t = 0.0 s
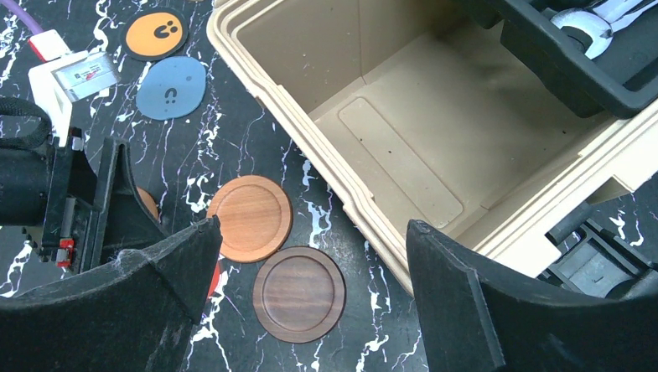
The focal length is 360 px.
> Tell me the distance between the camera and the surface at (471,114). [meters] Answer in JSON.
{"value_m": 0.381}
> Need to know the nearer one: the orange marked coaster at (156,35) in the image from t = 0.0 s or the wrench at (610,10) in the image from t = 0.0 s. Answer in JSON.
{"value": "wrench"}
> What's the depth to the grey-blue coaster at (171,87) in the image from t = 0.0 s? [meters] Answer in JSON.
{"value_m": 0.431}
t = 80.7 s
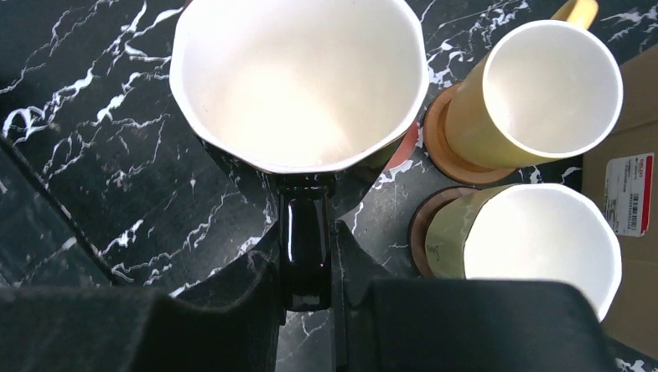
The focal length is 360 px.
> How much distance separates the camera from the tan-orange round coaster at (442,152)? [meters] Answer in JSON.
{"value_m": 0.301}
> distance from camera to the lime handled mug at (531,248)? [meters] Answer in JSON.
{"value_m": 0.191}
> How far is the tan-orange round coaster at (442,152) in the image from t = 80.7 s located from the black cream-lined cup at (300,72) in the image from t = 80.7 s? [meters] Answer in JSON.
{"value_m": 0.187}
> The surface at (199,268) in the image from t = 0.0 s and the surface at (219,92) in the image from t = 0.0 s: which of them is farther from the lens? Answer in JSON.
{"value": "surface at (219,92) in the image from t = 0.0 s"}
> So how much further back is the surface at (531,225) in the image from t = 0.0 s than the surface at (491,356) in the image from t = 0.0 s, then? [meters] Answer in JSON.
{"value_m": 0.106}
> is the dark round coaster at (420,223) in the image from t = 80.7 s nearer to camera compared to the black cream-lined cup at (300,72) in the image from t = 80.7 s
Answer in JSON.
{"value": false}
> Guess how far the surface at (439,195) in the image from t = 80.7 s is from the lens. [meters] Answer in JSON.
{"value_m": 0.300}
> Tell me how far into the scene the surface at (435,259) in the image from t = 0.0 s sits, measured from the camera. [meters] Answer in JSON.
{"value_m": 0.110}
